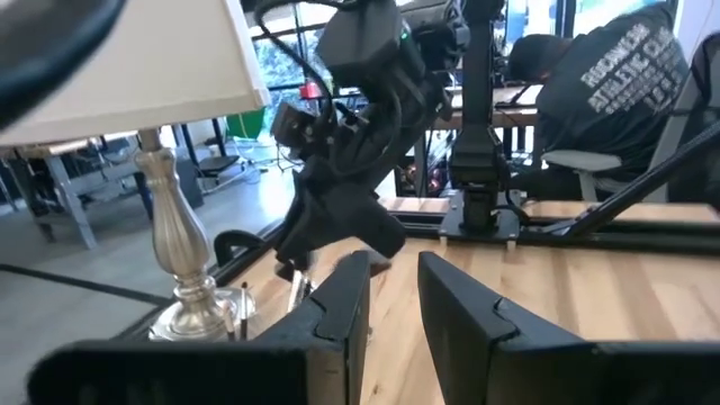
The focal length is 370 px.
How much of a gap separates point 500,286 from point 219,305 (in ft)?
1.199

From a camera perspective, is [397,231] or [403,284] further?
[403,284]

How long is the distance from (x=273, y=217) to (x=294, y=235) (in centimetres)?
285.8

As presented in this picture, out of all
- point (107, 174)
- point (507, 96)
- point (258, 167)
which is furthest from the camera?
point (258, 167)

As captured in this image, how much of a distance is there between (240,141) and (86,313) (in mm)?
3439

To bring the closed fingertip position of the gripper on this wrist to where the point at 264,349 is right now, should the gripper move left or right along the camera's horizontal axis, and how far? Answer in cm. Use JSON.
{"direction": "left", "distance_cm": 2.0}

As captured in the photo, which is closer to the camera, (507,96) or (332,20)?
(332,20)

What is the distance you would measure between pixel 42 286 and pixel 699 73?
139.02 inches

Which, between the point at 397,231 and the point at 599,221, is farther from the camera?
the point at 599,221

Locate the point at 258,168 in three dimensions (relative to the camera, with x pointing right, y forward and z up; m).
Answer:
(-1.301, 4.543, 0.474)

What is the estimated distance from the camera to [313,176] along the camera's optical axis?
0.983ft

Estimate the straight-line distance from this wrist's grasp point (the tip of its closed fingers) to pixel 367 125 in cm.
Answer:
20.0

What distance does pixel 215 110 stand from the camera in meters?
0.295

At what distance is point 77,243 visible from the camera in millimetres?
3144

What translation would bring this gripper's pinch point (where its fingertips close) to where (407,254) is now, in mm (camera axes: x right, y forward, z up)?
(64, 489, -61)

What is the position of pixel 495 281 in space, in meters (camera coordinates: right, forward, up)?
(0.184, 0.501, -0.104)

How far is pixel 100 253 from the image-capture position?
9.480 ft

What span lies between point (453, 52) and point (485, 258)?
0.345 meters

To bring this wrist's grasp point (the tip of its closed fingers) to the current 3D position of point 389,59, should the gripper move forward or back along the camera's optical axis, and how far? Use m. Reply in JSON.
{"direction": "forward", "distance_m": 0.141}

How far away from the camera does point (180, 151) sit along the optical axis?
12.077 ft

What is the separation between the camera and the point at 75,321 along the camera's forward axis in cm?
205.4

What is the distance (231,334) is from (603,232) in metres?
0.549

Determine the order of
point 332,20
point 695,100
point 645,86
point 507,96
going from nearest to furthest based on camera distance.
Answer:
point 332,20 < point 695,100 < point 645,86 < point 507,96

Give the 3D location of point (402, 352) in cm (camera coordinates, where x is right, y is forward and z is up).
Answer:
(4.4, 40.4, -16.3)

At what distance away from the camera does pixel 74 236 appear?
129.58 inches

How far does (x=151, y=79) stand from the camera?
26.6cm

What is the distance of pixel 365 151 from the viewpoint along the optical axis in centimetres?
29.1
